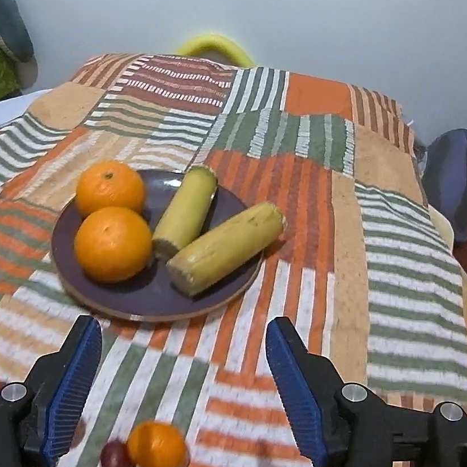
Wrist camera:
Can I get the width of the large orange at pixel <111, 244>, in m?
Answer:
0.064 m
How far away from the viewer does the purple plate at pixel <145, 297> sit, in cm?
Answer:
28.1 cm
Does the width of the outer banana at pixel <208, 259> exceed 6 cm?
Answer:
No
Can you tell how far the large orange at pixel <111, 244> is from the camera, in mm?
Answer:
266 mm
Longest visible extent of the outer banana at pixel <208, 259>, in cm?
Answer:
11.0 cm
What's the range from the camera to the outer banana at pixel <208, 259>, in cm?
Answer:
26.8 cm
